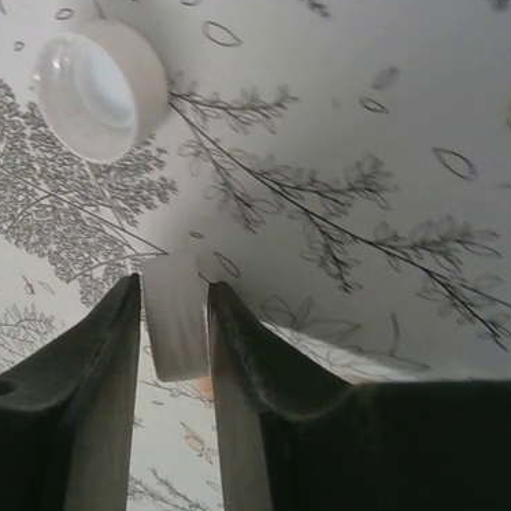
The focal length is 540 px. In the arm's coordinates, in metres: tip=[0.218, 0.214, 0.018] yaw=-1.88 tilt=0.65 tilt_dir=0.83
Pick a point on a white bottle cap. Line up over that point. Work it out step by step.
White bottle cap: pixel (178, 321)
Going straight down, the gripper lands at: (174, 290)
Offset right in the image ≈ 0.008 m
Offset up in the image ≈ -0.001 m
Image right, in the arm's axes = (cos(yaw), sin(yaw)) = (cos(-1.88), sin(-1.88)) = (-0.304, -0.953)
Image up, in the arm's axes = (-sin(yaw), cos(yaw)) = (0.953, -0.304)
Move = offset right × image right + offset up × image up = 0.008 × (-0.304, -0.953) + (-0.001) × (0.953, -0.304) = (-0.003, -0.007) m
New position = tip + move = (0.218, 0.214) + (-0.003, -0.007) = (0.215, 0.207) m
Length of the move = √((-0.003)² + (-0.007)²) = 0.008 m
Lined up before the move (within 0.02 m)? 0.008 < 0.02, so yes
